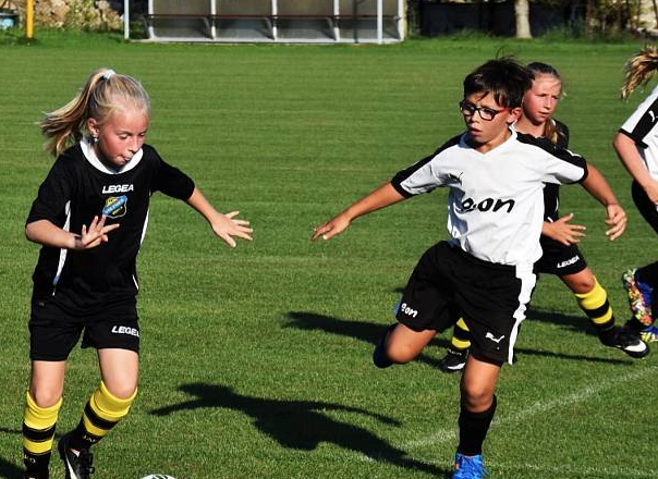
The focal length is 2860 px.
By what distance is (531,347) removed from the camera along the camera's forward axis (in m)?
19.1

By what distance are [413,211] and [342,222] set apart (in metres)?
16.8

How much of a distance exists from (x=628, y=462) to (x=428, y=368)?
404cm

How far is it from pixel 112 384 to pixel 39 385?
0.32 m

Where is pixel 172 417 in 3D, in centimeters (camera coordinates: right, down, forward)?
(-83, 95, 1518)

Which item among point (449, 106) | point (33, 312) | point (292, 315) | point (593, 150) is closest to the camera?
point (33, 312)

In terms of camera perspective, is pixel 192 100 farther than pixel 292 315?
Yes

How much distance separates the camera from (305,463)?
1372 cm

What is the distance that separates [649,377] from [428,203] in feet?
45.7

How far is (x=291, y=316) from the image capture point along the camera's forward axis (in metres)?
20.5

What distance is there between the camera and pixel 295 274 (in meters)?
23.5

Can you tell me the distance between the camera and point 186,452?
1393 centimetres

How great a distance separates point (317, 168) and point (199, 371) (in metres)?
18.9

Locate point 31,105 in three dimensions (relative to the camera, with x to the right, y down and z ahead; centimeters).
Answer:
(-519, -235, 4983)

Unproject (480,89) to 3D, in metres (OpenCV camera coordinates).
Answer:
(0.67, -0.66, 12.66)

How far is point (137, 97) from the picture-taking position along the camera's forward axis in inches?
452

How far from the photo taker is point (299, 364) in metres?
17.8

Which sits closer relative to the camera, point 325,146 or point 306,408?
point 306,408

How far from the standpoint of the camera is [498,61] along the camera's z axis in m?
13.1

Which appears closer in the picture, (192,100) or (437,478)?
(437,478)

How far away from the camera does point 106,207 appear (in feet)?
38.7

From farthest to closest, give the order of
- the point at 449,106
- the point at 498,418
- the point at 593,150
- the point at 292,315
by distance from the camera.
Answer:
1. the point at 449,106
2. the point at 593,150
3. the point at 292,315
4. the point at 498,418

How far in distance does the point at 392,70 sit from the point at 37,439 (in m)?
57.5
